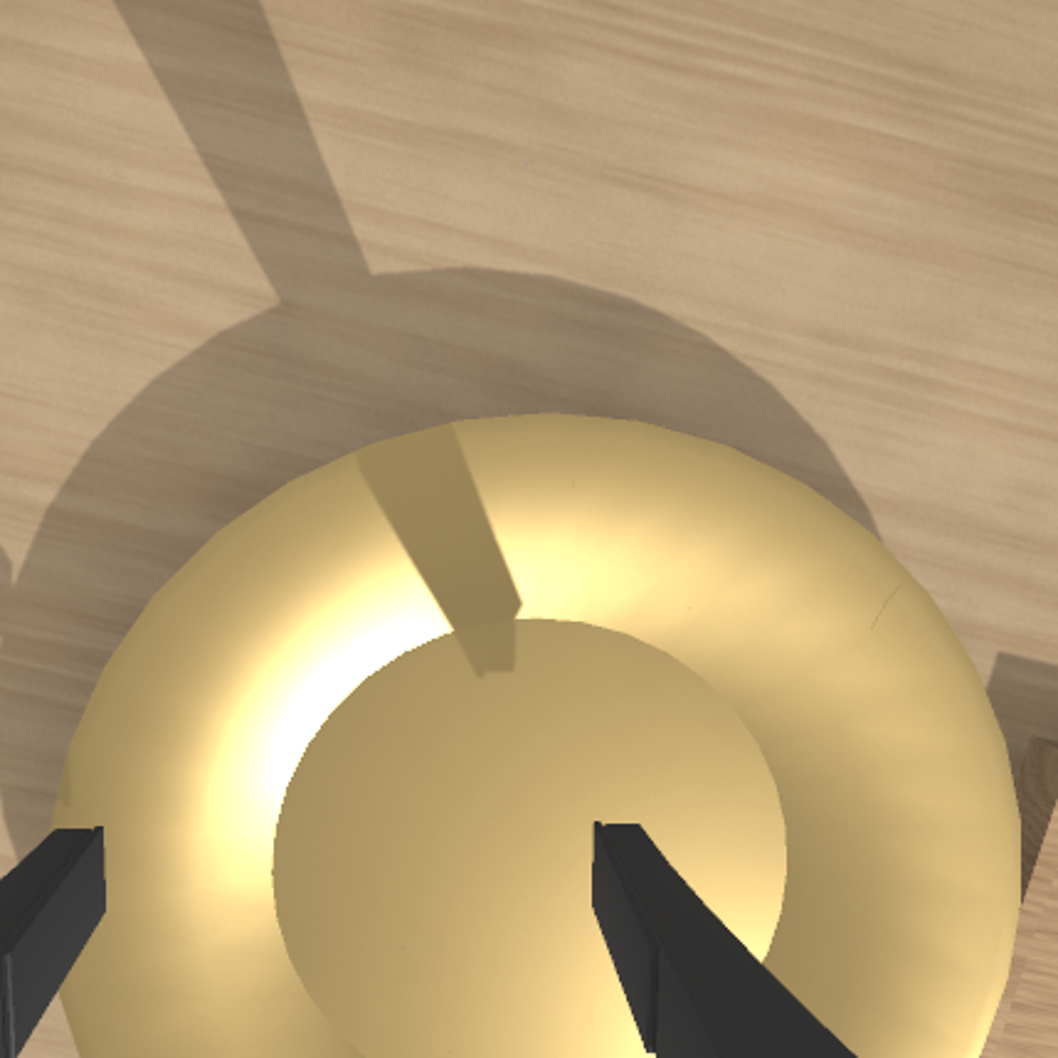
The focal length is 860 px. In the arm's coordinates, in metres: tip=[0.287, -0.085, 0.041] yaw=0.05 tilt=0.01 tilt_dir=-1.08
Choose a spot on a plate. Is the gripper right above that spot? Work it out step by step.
Plate: at (452, 778)
Going straight down, the gripper lands at: (357, 810)
Offset right in the picture: about 0.019 m
Offset up in the picture: about 0.006 m
Picture right, in the arm's axes = (cos(yaw), sin(yaw)) = (cos(0.05), sin(0.05)) = (0.999, 0.050)
Picture up, in the arm's axes = (-sin(yaw), cos(yaw)) = (-0.050, 0.999)
Move = offset right * picture right + offset up * picture up = 0.019 * (0.999, 0.050) + 0.006 * (-0.050, 0.999) = (0.019, 0.007) m
New position = tip + move = (0.287, -0.085) + (0.019, 0.007) = (0.306, -0.078) m
Distance to move = sqrt(0.019^2 + 0.007^2) = 0.02025 m
Lined up (within 0.02 m)? 0.02025 >= 0.02, so no
